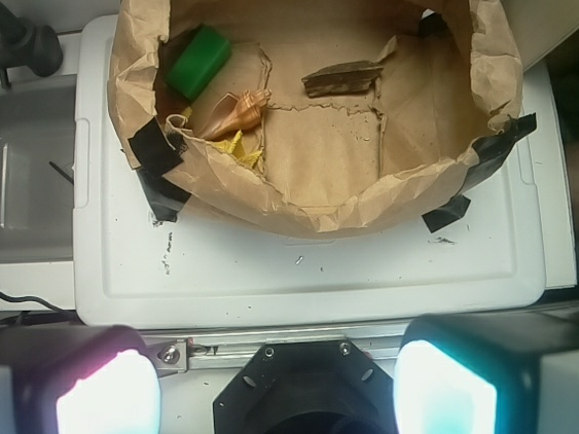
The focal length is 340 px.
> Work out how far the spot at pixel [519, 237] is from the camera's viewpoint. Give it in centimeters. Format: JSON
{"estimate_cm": 30}
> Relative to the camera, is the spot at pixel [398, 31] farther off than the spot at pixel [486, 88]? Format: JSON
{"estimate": true}
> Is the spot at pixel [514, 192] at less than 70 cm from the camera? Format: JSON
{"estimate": true}
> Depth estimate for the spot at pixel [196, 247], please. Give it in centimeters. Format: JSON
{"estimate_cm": 29}
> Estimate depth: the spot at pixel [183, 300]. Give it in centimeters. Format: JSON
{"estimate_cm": 28}
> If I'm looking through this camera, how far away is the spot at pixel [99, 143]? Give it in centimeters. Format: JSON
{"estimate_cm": 30}
